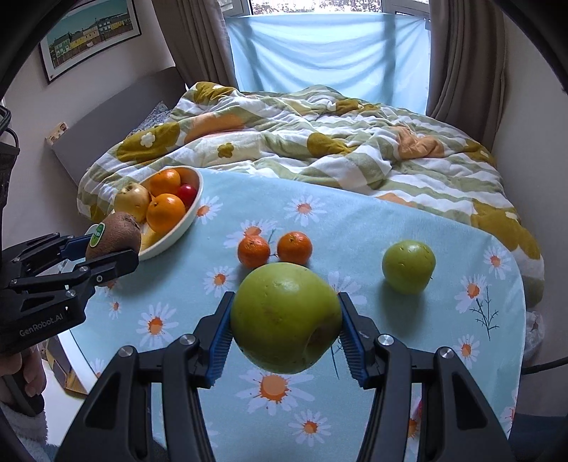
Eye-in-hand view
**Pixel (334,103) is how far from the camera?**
889 millimeters

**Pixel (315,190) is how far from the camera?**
308 millimeters

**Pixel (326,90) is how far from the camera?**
997 millimeters

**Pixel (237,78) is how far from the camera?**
1214 millimeters

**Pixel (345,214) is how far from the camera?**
276 millimeters

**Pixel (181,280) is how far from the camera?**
248 millimeters

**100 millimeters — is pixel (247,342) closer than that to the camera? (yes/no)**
Yes

